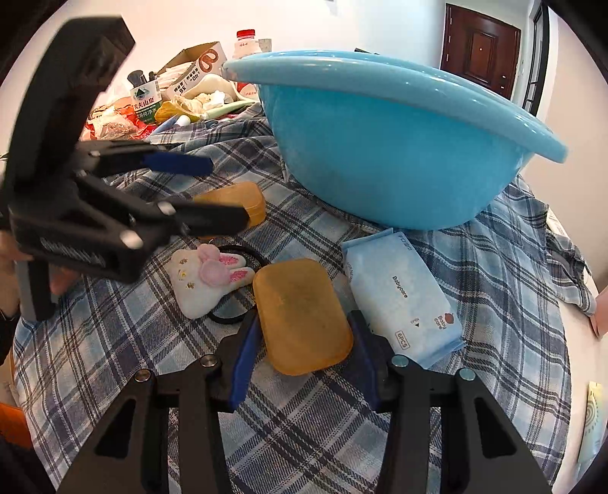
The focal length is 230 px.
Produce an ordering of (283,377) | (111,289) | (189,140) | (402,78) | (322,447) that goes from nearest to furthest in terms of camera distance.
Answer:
(402,78), (322,447), (283,377), (111,289), (189,140)

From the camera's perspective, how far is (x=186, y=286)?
0.116 meters

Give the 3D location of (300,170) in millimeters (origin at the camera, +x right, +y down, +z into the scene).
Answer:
(-3, -66, 171)

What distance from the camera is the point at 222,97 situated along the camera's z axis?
362mm

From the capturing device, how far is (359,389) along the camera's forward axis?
0.334 feet

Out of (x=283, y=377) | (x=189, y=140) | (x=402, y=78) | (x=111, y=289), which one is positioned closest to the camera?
(x=402, y=78)

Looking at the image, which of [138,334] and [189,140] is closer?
[138,334]

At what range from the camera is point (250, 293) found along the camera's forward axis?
0.139 meters

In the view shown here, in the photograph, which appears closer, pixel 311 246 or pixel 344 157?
pixel 344 157

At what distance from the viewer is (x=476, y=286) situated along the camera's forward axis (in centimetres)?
12.9

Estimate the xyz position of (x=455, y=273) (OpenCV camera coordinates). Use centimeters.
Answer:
(10.9, 1.2, 14.3)

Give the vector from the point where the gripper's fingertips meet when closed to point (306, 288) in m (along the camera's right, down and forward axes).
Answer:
(0.000, -0.021, -0.013)

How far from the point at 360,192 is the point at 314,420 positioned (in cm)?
13.4

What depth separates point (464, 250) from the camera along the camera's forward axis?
0.154 meters

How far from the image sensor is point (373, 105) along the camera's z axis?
0.270 feet

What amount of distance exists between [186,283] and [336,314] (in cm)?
8.2

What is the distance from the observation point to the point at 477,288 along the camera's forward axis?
5.05 inches

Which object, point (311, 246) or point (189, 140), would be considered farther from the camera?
point (189, 140)

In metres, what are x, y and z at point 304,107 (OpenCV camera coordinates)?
(0.000, -0.078, 0.104)

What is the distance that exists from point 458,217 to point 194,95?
526 millimetres

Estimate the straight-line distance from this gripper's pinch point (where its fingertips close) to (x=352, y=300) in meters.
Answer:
0.030

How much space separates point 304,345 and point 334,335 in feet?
0.049

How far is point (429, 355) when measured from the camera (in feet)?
0.308

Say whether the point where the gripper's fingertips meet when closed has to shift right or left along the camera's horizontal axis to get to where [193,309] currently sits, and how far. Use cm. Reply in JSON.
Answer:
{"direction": "left", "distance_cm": 6.1}

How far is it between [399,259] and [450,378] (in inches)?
3.03

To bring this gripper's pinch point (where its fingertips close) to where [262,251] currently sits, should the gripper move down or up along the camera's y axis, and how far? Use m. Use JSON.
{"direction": "up", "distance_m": 0.040}

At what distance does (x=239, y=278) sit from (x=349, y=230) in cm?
8.8
